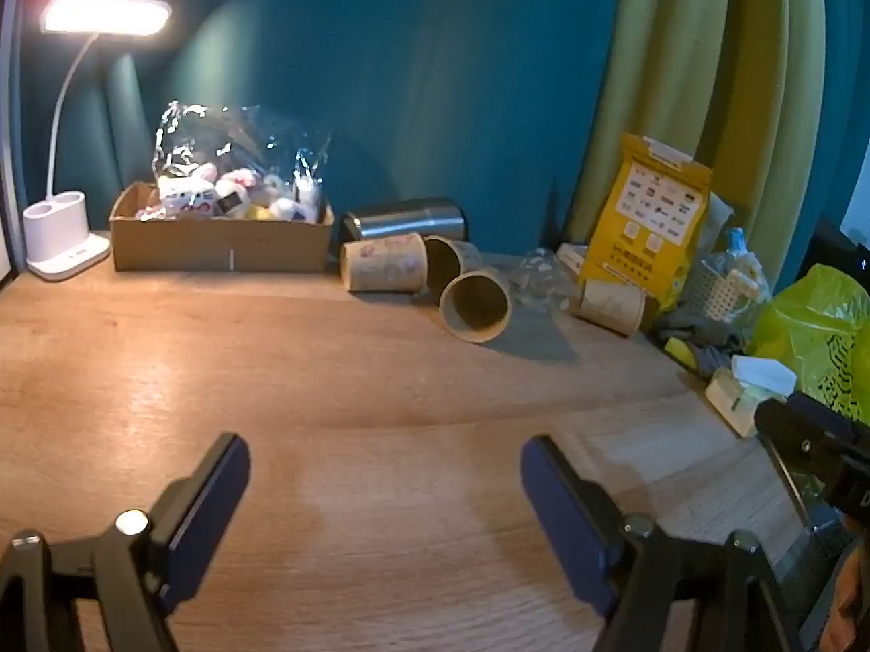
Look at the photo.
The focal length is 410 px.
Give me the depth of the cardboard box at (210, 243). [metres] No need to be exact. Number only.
0.43
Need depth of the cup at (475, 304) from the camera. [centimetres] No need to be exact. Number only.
45
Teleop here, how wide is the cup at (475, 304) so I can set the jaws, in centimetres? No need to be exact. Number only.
8
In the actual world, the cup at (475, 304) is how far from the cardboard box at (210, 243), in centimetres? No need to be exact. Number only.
30
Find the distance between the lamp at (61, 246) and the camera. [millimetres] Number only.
383
